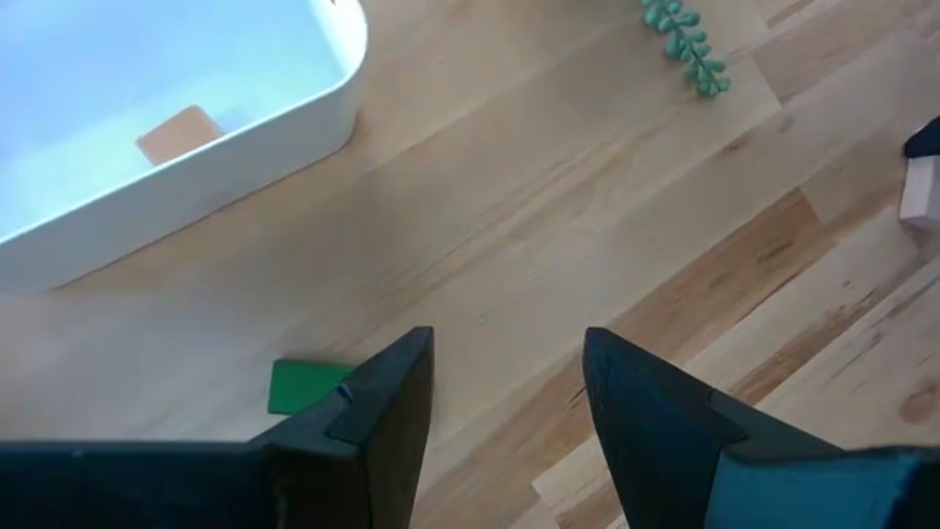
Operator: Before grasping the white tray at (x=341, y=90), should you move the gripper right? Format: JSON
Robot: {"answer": false}
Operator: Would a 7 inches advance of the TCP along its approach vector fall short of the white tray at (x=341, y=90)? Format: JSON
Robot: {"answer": false}
